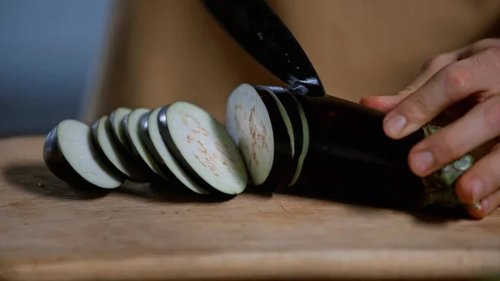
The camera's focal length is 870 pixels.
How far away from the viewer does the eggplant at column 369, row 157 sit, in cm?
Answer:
Approximately 56.2 centimetres
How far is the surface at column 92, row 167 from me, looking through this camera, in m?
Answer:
Approximately 0.597 metres
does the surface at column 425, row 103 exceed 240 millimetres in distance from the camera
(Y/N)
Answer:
Y
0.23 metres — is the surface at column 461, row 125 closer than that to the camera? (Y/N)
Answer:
N
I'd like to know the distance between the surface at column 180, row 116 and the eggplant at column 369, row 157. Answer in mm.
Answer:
Approximately 133 millimetres
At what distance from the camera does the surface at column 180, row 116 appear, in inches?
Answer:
Approximately 23.5 inches
